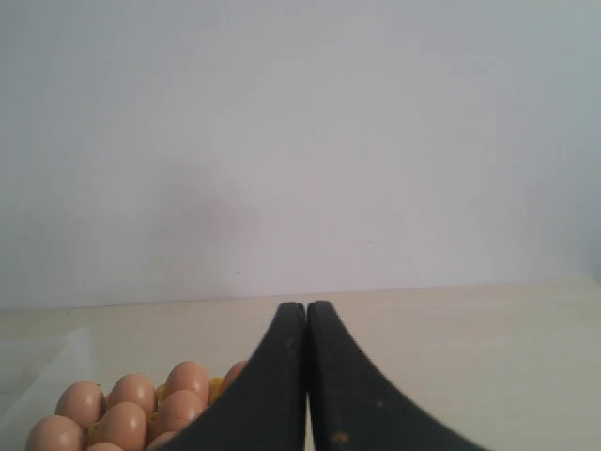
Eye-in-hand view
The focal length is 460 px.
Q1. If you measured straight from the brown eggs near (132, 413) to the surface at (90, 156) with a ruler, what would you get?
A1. 41.6 cm.

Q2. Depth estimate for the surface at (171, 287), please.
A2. 73.3 cm.

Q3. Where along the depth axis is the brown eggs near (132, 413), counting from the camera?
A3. 36.5 cm.

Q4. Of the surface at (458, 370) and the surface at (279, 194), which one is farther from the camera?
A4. The surface at (279, 194).

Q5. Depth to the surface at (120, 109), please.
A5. 64.5 cm.

